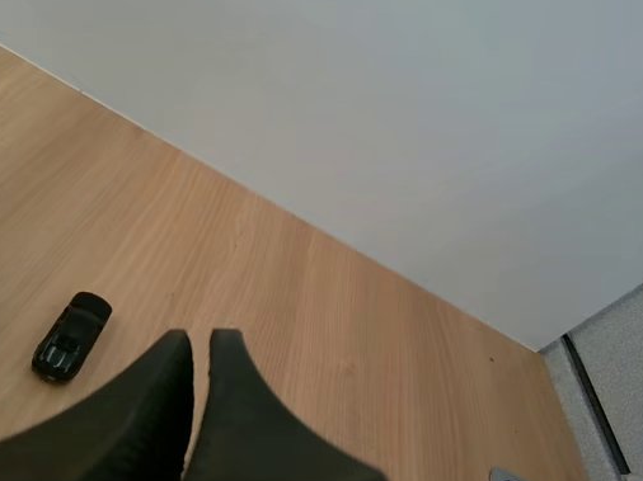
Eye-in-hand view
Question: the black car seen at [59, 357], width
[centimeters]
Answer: I'd put it at 2.7 cm.

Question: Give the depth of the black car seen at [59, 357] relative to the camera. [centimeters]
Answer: The depth is 28.6 cm.

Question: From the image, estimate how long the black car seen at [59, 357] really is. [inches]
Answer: Around 2.5 in, longest side.

